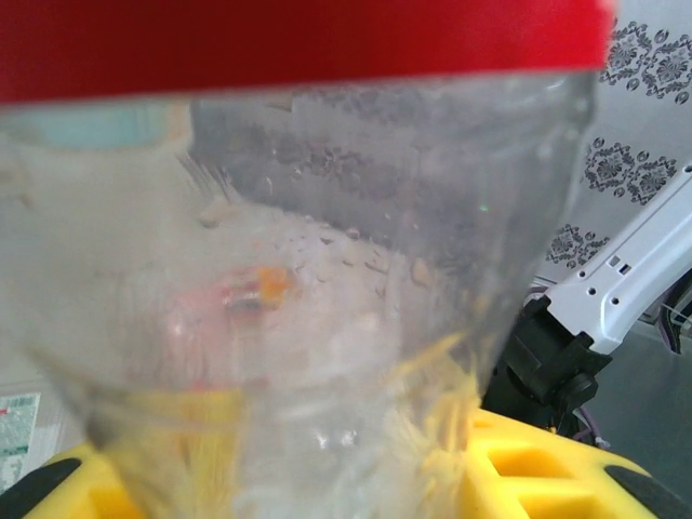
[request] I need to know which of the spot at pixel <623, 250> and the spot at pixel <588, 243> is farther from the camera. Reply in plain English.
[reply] Between the spot at pixel <623, 250> and the spot at pixel <588, 243>, the greater distance from the camera belongs to the spot at pixel <588, 243>.
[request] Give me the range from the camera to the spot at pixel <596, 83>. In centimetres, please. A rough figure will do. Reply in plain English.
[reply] Seen from the camera, the spot at pixel <596, 83> lies at a depth of 54 centimeters.
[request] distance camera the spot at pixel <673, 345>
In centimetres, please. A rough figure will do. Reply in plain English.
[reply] From the lens, the spot at pixel <673, 345> is about 57 centimeters away.
